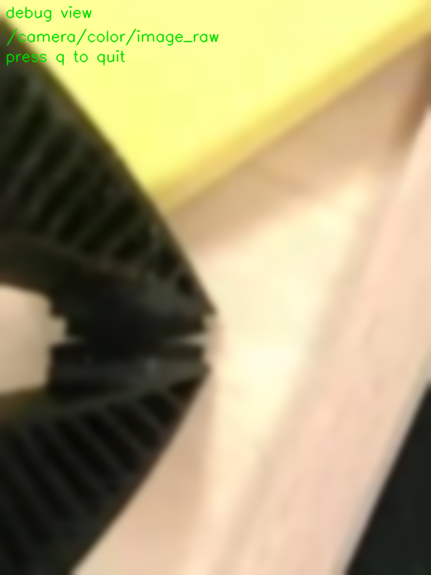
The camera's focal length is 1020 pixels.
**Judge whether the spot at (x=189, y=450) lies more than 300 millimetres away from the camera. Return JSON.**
{"answer": false}

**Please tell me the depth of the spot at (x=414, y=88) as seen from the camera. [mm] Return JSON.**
{"answer_mm": 122}

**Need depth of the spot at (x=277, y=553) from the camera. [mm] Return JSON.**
{"answer_mm": 119}

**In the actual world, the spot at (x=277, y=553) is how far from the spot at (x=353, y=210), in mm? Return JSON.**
{"answer_mm": 42}

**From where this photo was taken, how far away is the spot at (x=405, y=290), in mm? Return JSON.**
{"answer_mm": 116}

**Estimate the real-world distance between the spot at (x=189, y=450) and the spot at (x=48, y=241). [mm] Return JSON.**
{"answer_mm": 39}

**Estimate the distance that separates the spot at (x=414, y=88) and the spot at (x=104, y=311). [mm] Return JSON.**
{"answer_mm": 45}

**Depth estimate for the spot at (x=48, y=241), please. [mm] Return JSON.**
{"answer_mm": 103}

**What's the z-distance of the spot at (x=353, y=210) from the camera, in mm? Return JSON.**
{"answer_mm": 124}

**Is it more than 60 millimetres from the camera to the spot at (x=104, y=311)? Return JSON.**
{"answer": true}

